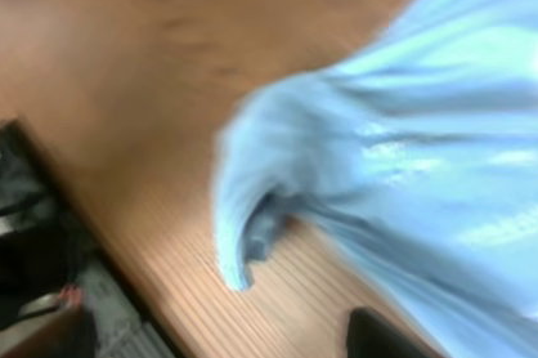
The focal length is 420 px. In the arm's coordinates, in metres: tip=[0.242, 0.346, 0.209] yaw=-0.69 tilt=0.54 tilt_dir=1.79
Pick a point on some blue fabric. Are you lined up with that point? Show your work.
Blue fabric: pixel (443, 146)
Going straight down, the gripper lands at: (356, 196)
Gap right in the image ~ 0.051 m
Gap up in the image ~ 0.036 m
Image right, in the arm's axes = (cos(yaw), sin(yaw)) = (cos(-0.69), sin(-0.69)) = (0.771, -0.637)
Image up, in the arm's axes = (-sin(yaw), cos(yaw)) = (0.637, 0.771)
Move = gap right * image right + gap up * image up = 0.051 * (0.771, -0.637) + 0.036 * (0.637, 0.771) = (0.062, -0.005) m
Goal = tip + move = (0.242, 0.346) + (0.062, -0.005) = (0.304, 0.341) m
Distance to move = sqrt(0.062**2 + (-0.005)**2) = 0.062 m
Lined up (within 0.02 m)? 0.062 >= 0.02, so no
